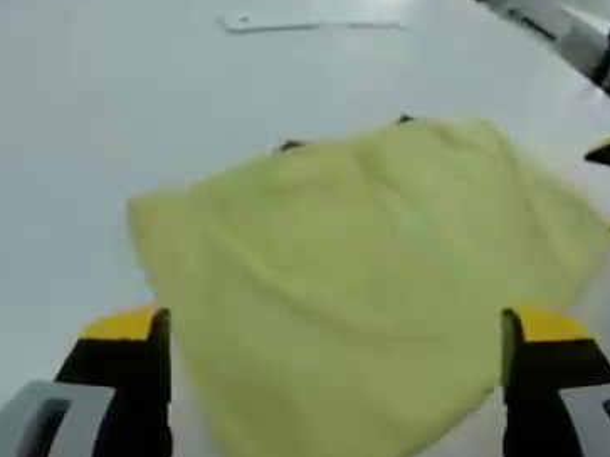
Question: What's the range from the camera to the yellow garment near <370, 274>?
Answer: 21 cm

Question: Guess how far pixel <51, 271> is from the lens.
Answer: 19 cm

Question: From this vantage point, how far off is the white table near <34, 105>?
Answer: 27 cm

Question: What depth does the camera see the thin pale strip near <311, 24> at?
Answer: 44 cm

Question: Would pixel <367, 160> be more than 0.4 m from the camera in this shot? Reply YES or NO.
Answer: NO

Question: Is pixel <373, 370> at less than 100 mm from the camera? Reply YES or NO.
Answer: NO

